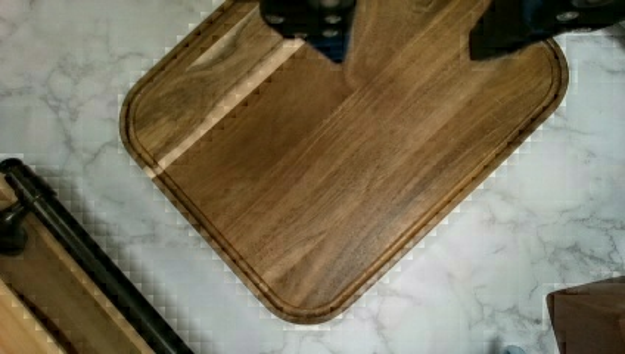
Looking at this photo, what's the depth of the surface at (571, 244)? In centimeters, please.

Approx. 44.6 centimeters.

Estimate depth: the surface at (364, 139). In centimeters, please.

Approx. 45.0 centimeters.

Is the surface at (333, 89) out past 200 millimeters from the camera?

Yes.

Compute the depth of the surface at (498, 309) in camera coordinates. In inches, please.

Approx. 17.3 inches.

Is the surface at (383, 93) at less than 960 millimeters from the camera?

Yes.

